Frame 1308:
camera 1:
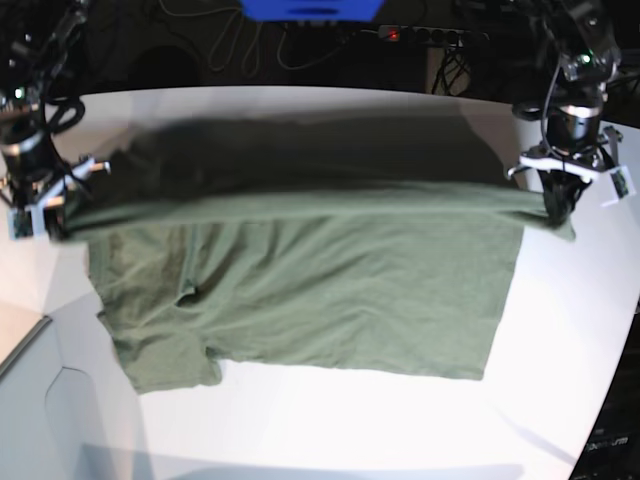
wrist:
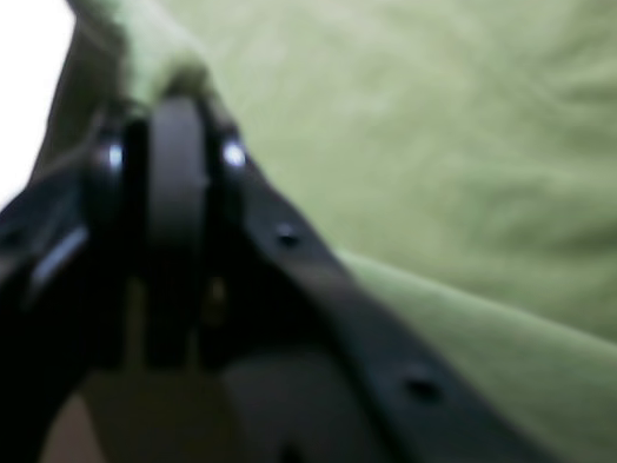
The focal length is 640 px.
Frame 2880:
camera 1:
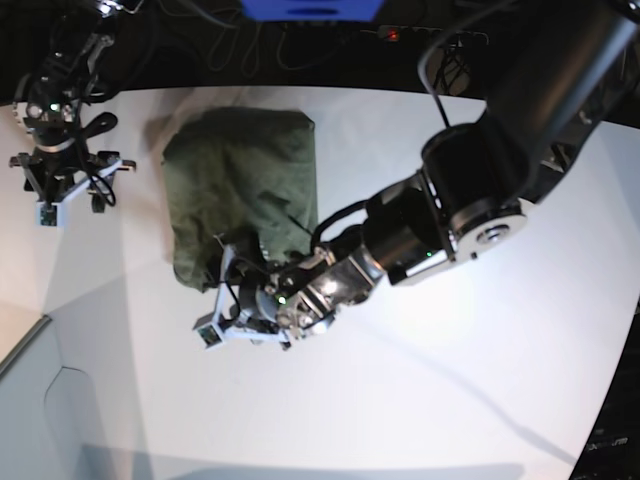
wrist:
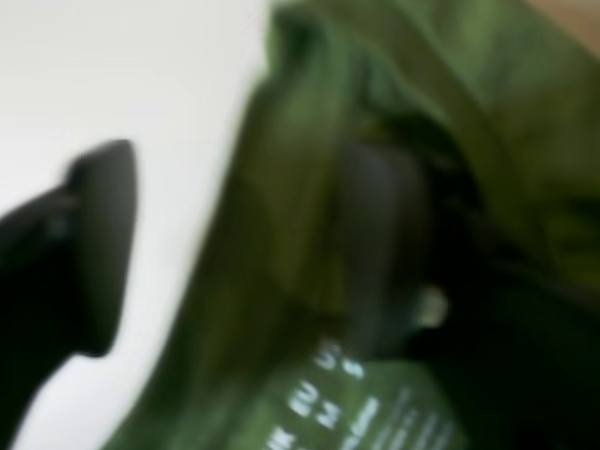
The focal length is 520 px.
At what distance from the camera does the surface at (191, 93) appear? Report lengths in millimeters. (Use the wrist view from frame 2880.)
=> Roughly 158 mm from the viewpoint.
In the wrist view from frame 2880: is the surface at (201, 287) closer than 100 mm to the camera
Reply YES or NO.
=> NO.
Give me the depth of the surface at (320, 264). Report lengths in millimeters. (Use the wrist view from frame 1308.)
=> Maybe 86 mm.
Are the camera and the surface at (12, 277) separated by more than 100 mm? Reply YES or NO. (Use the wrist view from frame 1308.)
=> NO.
